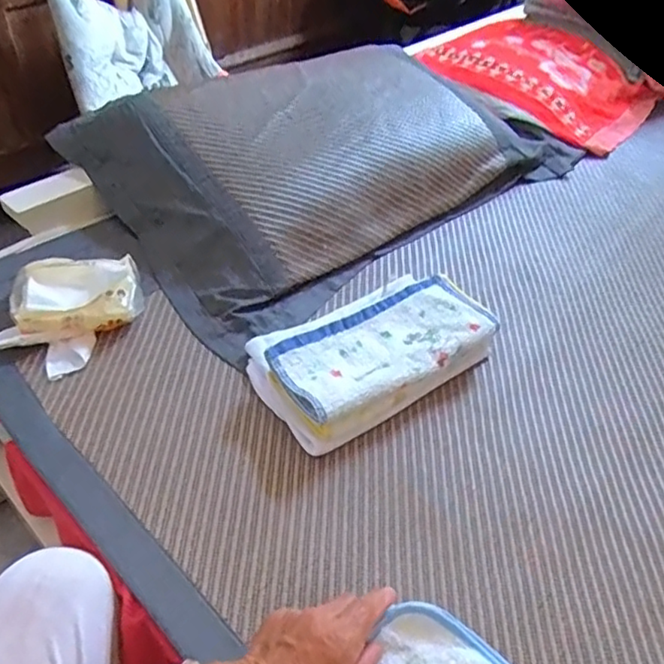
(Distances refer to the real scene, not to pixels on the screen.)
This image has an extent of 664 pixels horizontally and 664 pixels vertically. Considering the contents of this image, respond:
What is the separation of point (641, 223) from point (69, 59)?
1148 mm

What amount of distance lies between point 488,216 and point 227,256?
0.422 m

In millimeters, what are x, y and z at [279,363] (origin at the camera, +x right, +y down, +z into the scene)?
(-52, 32, 593)

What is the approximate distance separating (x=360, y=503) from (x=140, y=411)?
0.240m

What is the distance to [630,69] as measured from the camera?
1225mm

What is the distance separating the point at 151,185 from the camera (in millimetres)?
800

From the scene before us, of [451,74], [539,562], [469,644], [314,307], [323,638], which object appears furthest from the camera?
[451,74]

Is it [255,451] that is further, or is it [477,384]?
[477,384]

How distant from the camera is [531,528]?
55.2 centimetres

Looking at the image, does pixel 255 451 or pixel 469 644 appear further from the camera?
pixel 255 451

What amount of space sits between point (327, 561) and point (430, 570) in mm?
89

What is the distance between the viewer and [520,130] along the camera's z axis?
1064mm

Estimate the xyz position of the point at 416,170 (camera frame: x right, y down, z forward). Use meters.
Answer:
(0.122, -0.232, 0.864)

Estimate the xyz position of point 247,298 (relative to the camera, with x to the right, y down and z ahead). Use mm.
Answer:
(-100, -40, 712)

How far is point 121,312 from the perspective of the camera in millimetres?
662

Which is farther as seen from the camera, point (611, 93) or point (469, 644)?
point (611, 93)

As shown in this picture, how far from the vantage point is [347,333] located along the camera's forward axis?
2.126 ft

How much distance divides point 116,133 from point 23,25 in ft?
2.635

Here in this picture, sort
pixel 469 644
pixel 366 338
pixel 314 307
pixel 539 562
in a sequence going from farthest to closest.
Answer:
pixel 314 307 → pixel 366 338 → pixel 539 562 → pixel 469 644

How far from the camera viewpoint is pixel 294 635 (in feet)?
1.345

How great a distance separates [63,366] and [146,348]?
3.43 inches

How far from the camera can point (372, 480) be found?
22.86 inches

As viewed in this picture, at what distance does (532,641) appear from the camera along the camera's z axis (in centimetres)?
48.0
